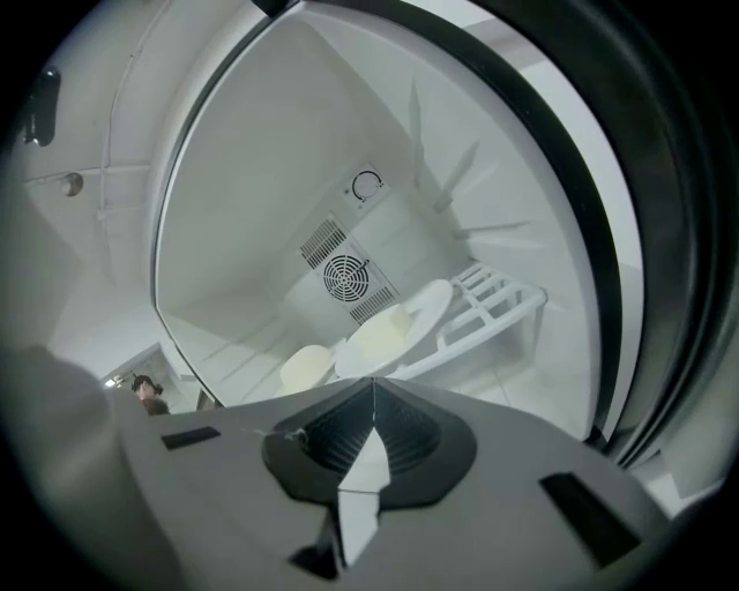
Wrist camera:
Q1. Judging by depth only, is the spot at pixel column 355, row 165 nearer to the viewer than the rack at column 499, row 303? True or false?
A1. False

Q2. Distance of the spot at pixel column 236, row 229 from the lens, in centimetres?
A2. 18.2 cm

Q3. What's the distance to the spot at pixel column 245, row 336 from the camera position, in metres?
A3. 0.260 m

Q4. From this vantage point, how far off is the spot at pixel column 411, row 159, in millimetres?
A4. 138 mm

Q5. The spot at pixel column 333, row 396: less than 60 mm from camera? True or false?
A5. False

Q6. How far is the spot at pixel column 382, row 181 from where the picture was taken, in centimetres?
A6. 23.1 cm

